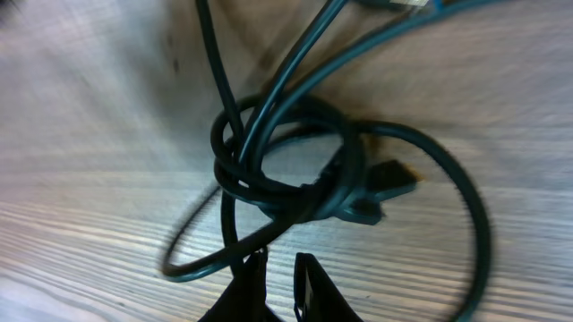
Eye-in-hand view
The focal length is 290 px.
(1) which one closer to camera, the point at (123, 112) or the point at (472, 279)? Reply in plain English.
Solution: Checking the point at (123, 112) against the point at (472, 279), the one with less depth is the point at (472, 279).
(2) Which object, the point at (451, 147) or the point at (312, 292), has more distance to the camera? Reply in plain English.
Solution: Of the pair the point at (451, 147) and the point at (312, 292), the one farther out is the point at (451, 147).
(3) the depth at the point at (562, 116)? Answer in millimetres. A rough figure will do. Reply in plain English.
Solution: The distance from the camera to the point at (562, 116) comes out to 105 mm.
(4) How far off is the point at (158, 66) from whoever took this picture? Answer in millimetres. A rough figure will do. Reply in plain English.
Solution: The camera sees the point at (158, 66) at a depth of 158 mm.
